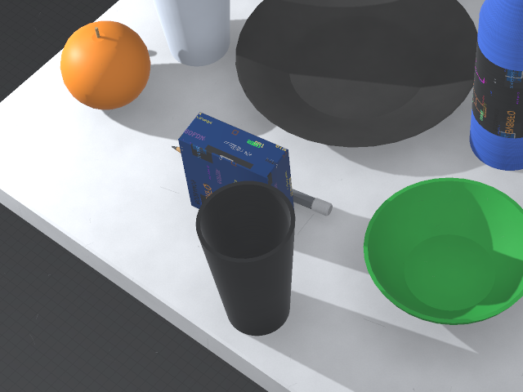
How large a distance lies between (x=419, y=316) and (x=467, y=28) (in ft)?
0.937

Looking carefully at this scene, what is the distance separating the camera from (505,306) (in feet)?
3.003

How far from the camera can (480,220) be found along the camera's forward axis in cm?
98.6

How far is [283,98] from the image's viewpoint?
3.525ft

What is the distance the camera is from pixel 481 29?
934 mm

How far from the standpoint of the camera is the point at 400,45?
1106mm

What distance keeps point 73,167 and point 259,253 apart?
193 millimetres

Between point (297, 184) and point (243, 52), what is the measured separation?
130 millimetres

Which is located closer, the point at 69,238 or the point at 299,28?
the point at 69,238

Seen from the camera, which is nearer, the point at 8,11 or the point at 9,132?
the point at 9,132

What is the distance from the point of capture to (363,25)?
1.123m

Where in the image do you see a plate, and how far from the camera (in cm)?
(357, 67), 109.6 cm

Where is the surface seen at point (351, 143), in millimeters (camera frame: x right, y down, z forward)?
(69, -40, 1028)

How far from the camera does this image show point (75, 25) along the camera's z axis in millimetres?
2011

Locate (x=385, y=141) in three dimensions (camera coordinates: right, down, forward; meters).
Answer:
(0.095, -0.042, 1.025)

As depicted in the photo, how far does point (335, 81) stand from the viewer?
3.572ft

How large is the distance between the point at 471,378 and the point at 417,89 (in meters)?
0.262

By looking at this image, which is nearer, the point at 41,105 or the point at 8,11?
the point at 41,105
